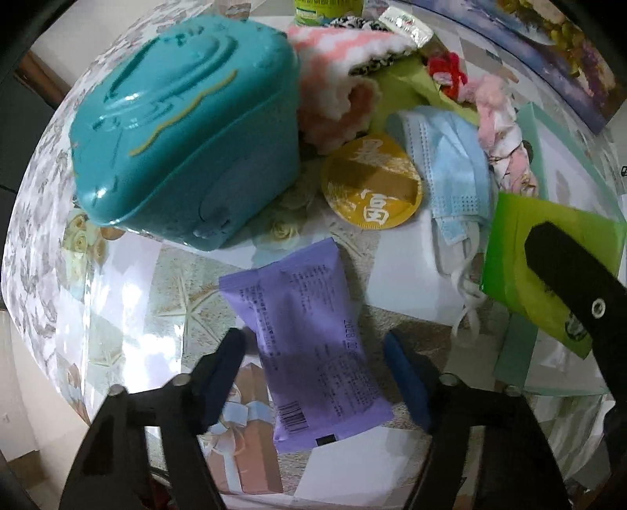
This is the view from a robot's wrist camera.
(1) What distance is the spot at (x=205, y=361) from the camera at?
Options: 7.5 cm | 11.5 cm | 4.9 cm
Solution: 7.5 cm
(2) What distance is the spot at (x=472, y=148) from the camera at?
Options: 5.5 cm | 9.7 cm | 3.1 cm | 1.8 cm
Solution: 9.7 cm
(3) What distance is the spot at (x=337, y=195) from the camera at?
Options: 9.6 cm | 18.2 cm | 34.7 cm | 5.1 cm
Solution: 9.6 cm
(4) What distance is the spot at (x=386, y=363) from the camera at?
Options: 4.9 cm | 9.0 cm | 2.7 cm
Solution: 9.0 cm
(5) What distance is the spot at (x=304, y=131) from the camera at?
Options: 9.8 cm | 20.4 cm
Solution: 9.8 cm
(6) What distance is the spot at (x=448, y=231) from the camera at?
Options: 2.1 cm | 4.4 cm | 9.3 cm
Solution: 9.3 cm
